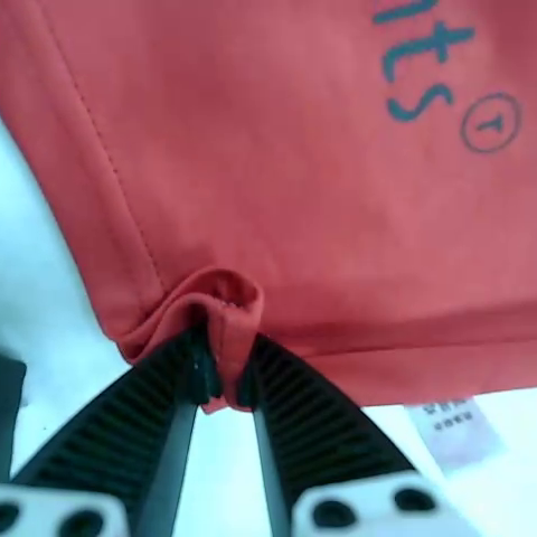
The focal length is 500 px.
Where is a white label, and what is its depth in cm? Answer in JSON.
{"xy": [457, 431], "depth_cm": 15.6}
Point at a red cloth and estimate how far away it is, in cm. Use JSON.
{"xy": [365, 181], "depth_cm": 12.6}
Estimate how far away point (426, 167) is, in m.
0.125
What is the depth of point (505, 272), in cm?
13.5
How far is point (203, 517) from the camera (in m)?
0.170
